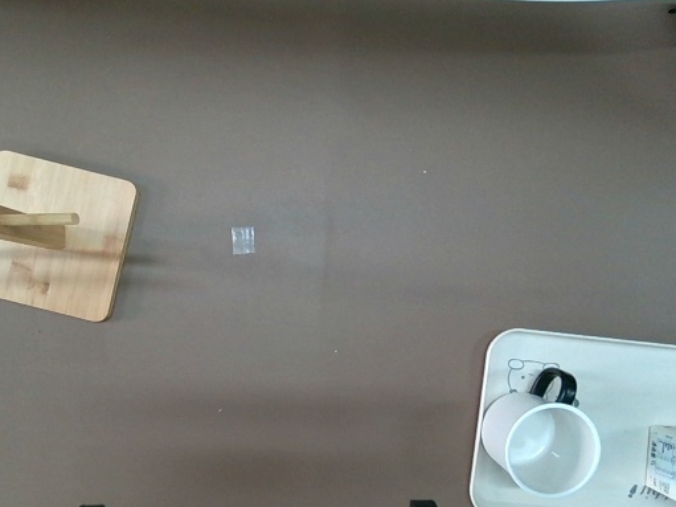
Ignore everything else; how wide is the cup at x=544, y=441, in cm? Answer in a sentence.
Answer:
Edge to edge, the cup at x=544, y=441 spans 9.4 cm.
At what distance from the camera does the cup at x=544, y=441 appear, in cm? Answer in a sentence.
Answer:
Relative to the camera, the cup at x=544, y=441 sits at a depth of 58.2 cm.
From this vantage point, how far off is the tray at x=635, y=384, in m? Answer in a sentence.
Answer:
The tray at x=635, y=384 lies at roughly 0.580 m from the camera.
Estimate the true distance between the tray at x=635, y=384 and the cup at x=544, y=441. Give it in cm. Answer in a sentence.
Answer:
The real-world distance between the tray at x=635, y=384 and the cup at x=544, y=441 is approximately 12.3 cm.
